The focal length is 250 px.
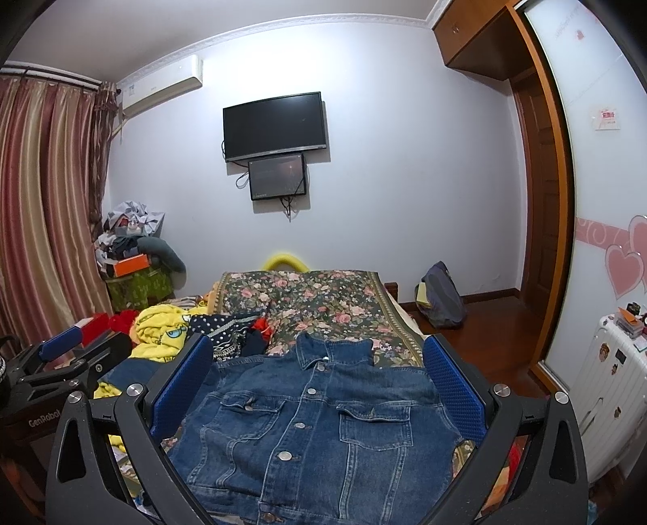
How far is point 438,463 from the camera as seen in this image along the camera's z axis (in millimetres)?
230

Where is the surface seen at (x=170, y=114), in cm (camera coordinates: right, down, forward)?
(-121.4, -129.8, 156.9)

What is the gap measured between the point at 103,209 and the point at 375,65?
2692 millimetres

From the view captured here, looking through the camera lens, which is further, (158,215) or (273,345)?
(158,215)

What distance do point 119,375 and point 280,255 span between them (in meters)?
1.411

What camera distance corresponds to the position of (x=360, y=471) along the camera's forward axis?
22.7 cm

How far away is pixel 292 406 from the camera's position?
0.407 metres

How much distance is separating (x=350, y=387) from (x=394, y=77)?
2.014 metres

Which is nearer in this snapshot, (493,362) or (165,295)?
(493,362)

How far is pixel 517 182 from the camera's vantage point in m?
1.548

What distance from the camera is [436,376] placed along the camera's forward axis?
0.306 feet

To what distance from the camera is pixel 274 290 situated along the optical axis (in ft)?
3.379

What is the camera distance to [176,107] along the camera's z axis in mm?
1551

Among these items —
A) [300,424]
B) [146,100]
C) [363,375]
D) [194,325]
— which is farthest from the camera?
[146,100]

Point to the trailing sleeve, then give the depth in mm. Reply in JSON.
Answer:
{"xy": [130, 372], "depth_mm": 535}

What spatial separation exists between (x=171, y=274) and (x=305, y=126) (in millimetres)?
1613

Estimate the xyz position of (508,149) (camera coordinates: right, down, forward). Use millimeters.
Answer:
(1671, -1020, 1478)

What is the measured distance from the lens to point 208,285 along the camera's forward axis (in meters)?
1.932
